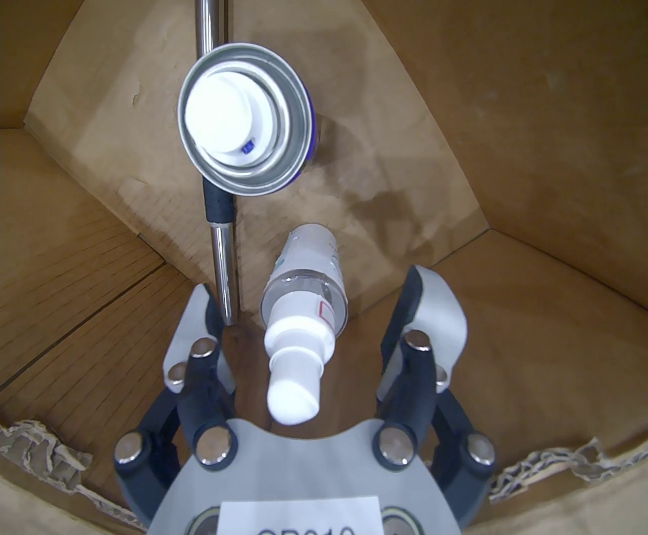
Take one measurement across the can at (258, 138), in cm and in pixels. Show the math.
Actual span ≈ 6.9 cm
Edges: (204, 55), (288, 184)
Apparent span = √((288 - 204)² + (184 - 55)²) = 154 px
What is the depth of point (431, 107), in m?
0.147
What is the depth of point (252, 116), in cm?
9.5
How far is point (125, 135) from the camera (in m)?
0.161
